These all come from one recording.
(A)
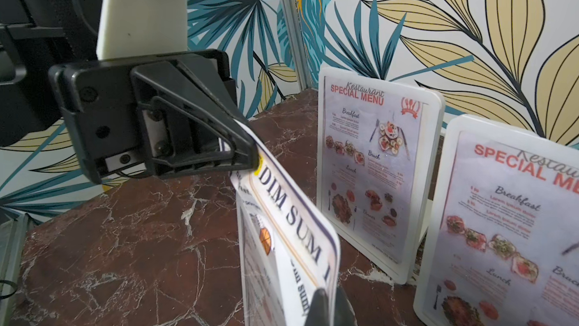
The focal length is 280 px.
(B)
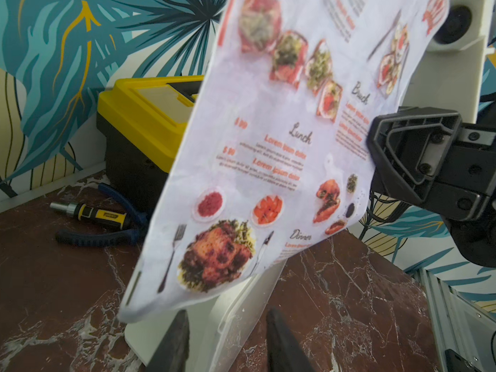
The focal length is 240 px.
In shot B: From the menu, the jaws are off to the left as seen in the photo.
